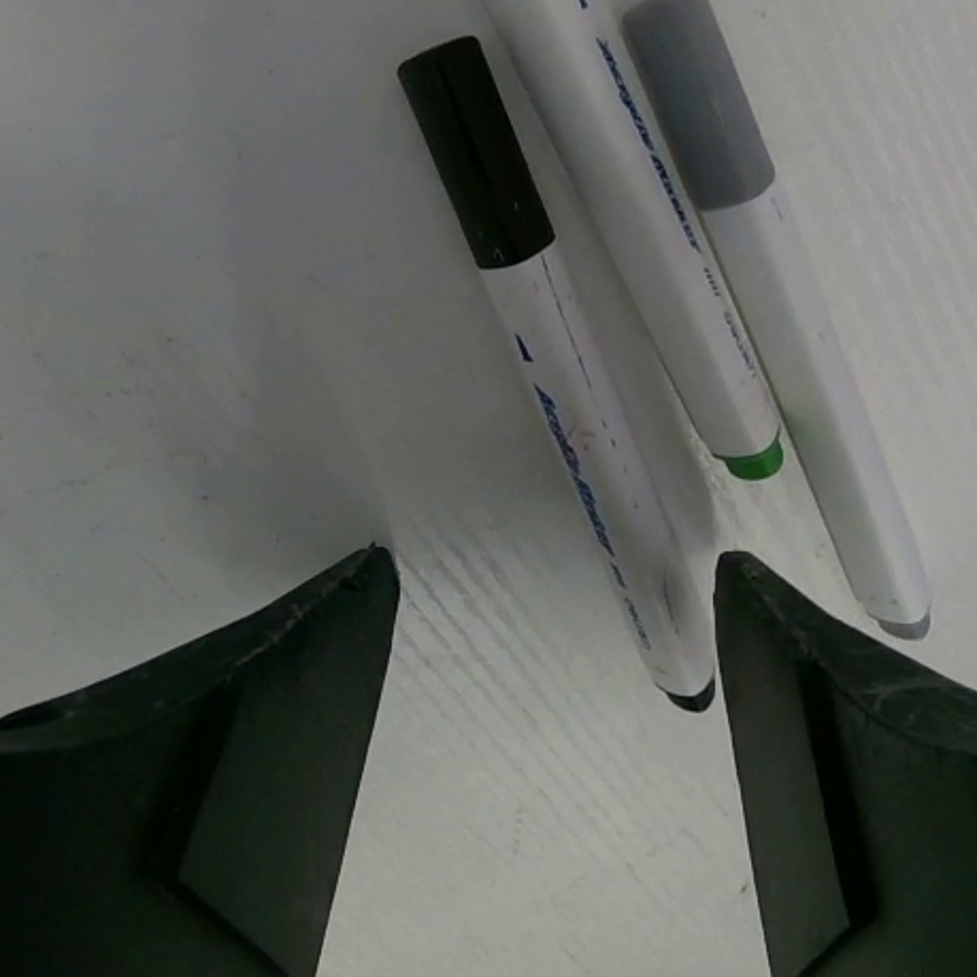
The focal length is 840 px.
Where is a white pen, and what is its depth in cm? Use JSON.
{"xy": [677, 45], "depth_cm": 11.5}
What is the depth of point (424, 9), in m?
0.12
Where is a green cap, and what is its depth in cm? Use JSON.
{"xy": [750, 467], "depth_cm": 14.2}
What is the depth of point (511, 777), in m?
0.17
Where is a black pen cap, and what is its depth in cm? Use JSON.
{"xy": [448, 81], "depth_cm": 11.3}
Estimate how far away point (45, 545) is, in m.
0.14
